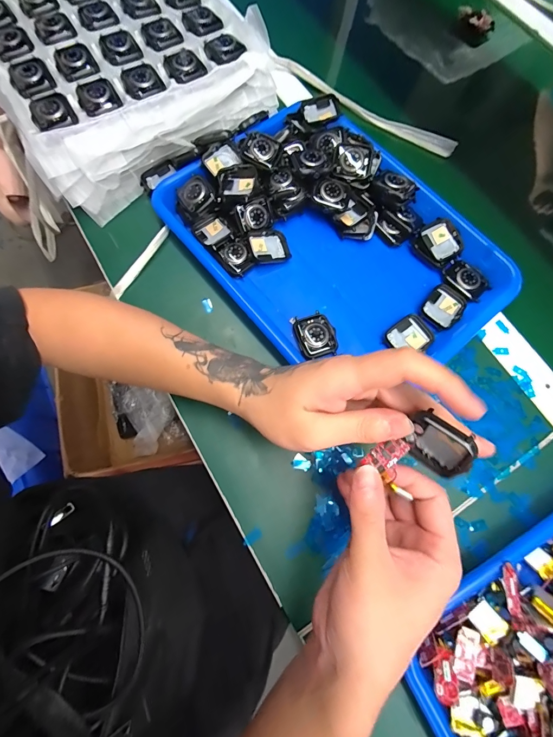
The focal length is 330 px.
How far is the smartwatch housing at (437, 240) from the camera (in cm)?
36.3
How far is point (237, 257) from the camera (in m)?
0.34
